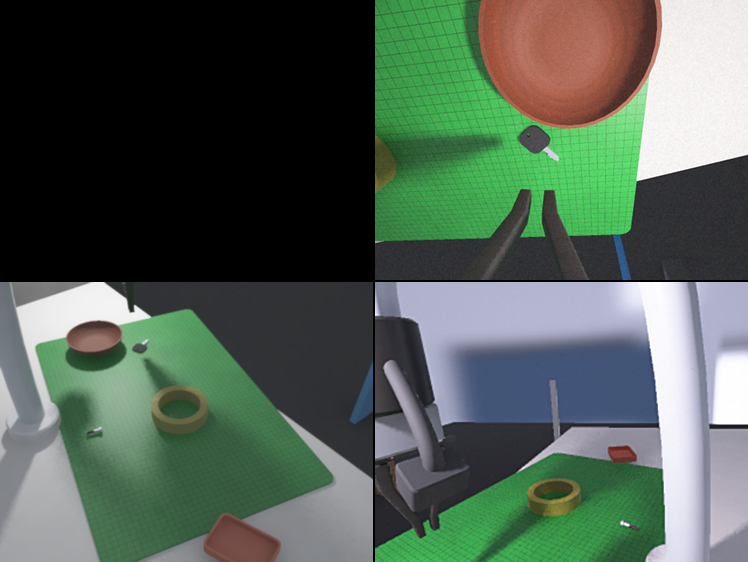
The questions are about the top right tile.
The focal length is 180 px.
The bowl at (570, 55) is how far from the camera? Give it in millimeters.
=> 149
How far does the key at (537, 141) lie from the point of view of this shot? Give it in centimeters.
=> 19.1
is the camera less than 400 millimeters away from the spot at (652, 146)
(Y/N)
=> Y
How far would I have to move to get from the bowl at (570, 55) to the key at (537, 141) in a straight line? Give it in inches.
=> 3.5
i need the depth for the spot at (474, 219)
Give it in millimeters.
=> 263
